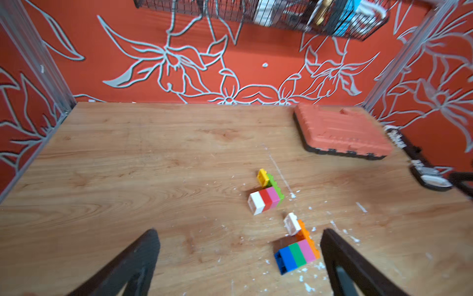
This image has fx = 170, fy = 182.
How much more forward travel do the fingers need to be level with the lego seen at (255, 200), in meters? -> Counting only the direction the gripper points, the lego seen at (255, 200) is ahead of the jaw tips by 0.189 m.
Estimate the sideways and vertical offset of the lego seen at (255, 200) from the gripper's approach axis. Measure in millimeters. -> To center the lego seen at (255, 200) on the tool axis, the gripper moves 33 mm to the right and 162 mm down.
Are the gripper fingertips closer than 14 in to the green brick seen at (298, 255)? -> yes
